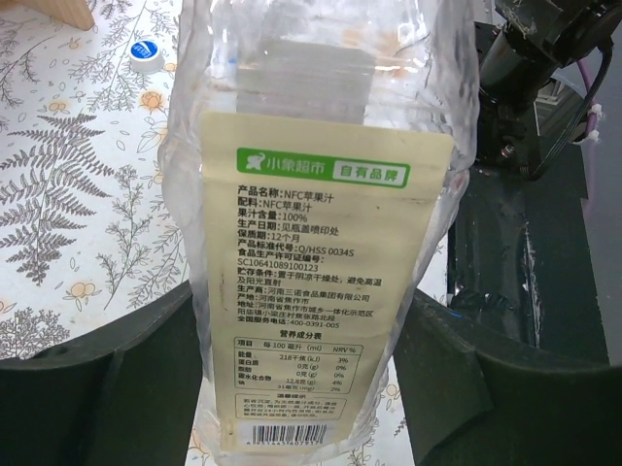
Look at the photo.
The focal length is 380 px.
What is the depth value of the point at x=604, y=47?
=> 11.9 inches
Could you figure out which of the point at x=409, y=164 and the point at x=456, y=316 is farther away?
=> the point at x=456, y=316
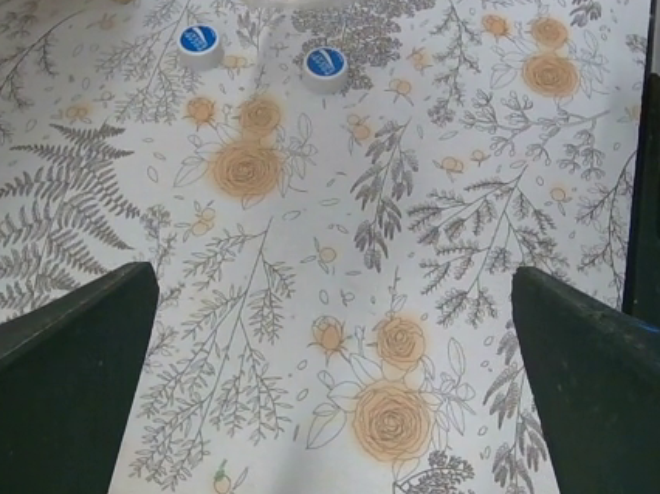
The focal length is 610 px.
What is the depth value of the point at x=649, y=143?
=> 15.2 inches
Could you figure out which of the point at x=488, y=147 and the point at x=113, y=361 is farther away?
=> the point at x=488, y=147
